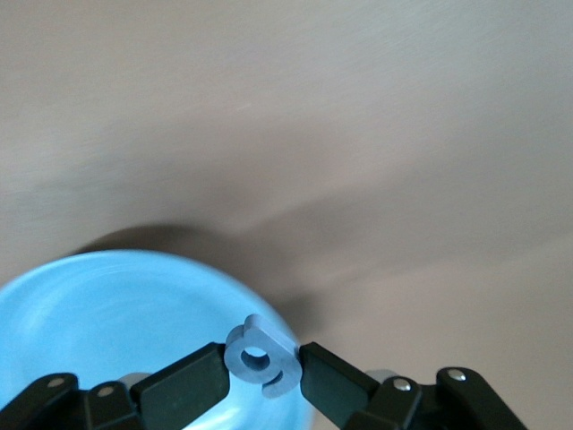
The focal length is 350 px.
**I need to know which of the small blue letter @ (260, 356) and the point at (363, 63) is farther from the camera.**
The point at (363, 63)

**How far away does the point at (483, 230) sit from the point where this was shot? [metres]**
0.204 m

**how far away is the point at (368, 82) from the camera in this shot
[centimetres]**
17.7 cm

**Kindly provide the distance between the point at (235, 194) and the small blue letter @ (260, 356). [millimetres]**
90 mm

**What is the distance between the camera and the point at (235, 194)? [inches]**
7.6 in

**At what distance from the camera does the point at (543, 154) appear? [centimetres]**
19.1 cm

